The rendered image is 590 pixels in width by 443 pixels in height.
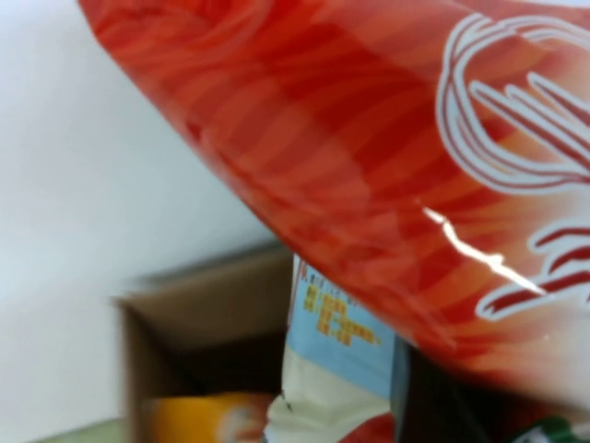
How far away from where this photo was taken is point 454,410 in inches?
3.09

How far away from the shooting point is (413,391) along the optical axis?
0.274 feet

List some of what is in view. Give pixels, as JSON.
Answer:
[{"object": "red bag", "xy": [370, 149]}]

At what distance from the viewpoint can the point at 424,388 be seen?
8.5 cm

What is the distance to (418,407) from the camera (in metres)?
0.079
